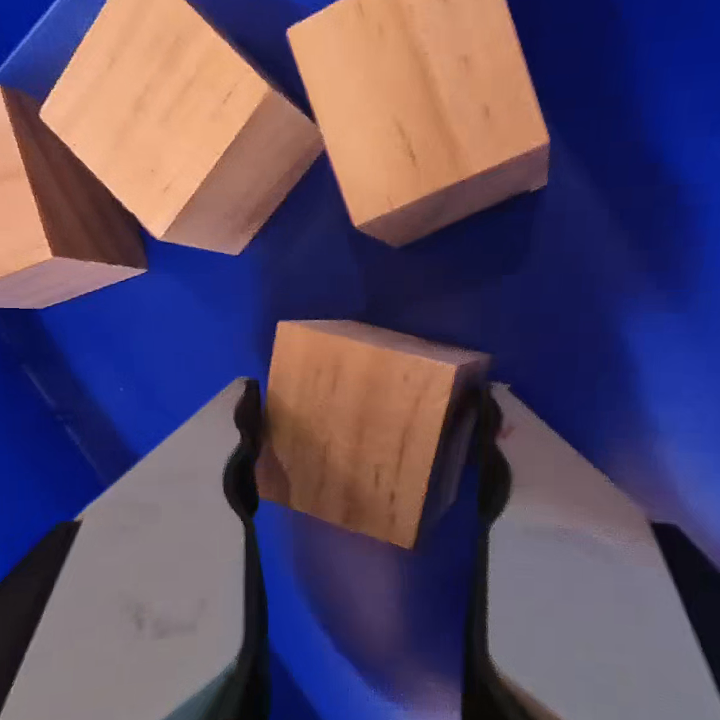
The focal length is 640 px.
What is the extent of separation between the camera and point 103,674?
0.07 meters

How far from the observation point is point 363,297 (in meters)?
0.17

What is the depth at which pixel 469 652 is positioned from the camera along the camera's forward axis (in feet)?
0.23

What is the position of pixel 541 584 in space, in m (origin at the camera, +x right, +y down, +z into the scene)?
(0.024, 0.030, 0.079)

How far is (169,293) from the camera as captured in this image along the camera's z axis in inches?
7.31

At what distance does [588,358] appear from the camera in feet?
0.51

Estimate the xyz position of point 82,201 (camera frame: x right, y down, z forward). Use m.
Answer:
(-0.068, -0.037, 0.166)

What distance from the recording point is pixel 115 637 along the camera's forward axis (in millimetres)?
72

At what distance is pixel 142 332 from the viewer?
0.19 m

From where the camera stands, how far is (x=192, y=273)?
7.21 inches

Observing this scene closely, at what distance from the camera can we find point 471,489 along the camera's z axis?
0.17 metres
